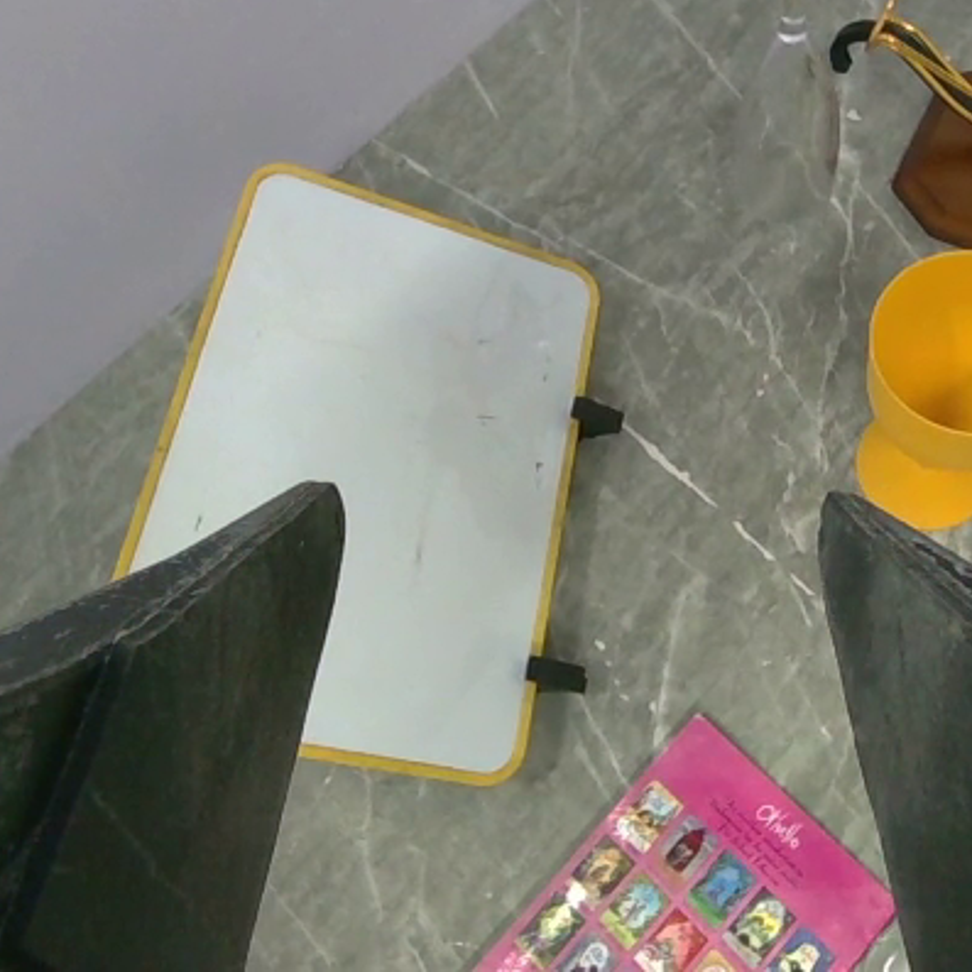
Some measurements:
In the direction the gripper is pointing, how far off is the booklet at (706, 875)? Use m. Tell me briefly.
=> Approx. 0.039 meters.
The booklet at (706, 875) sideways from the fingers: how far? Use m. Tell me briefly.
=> Roughly 0.056 meters right for the booklet at (706, 875).
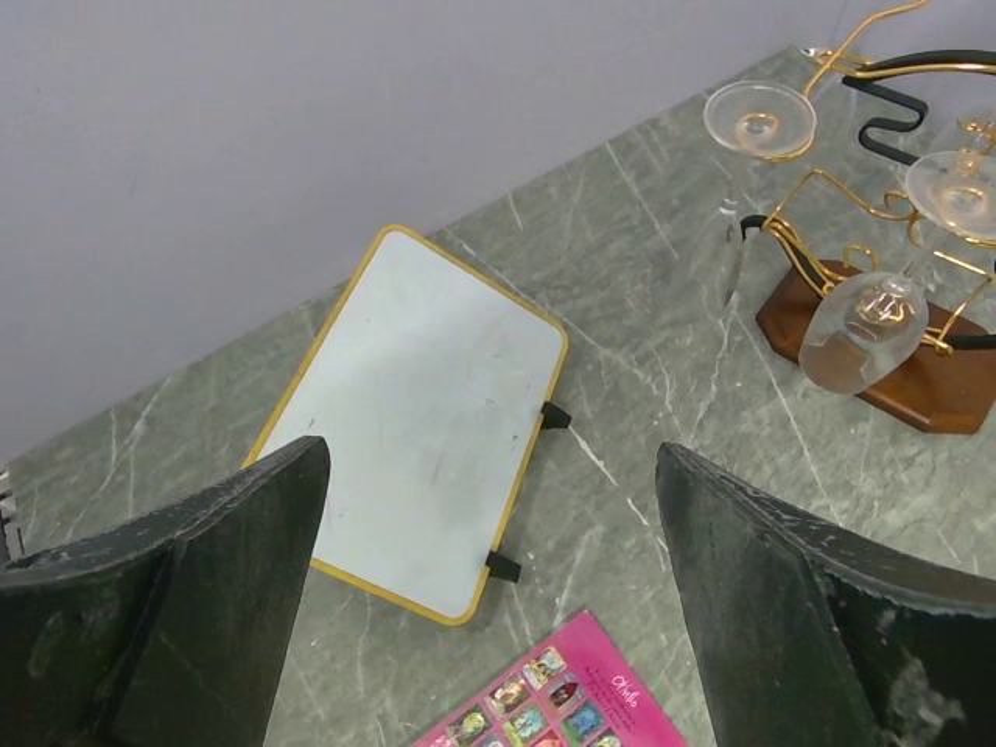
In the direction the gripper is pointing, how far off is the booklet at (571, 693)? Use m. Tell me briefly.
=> Approx. 0.035 meters.
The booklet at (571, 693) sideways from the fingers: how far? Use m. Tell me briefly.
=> Roughly 0.057 meters right for the booklet at (571, 693).
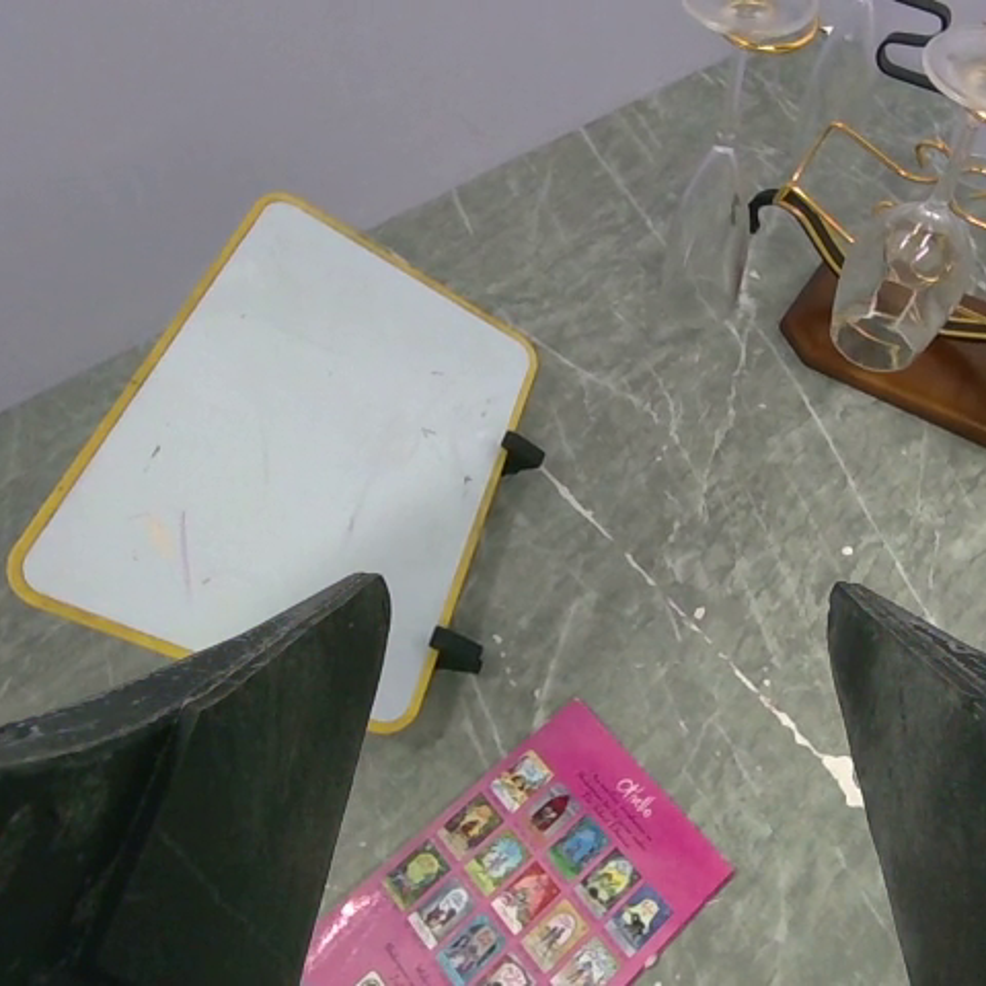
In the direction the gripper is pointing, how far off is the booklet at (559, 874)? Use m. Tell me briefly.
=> Approx. 0.040 meters.
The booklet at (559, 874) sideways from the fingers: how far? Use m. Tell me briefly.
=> Roughly 0.031 meters left for the booklet at (559, 874).
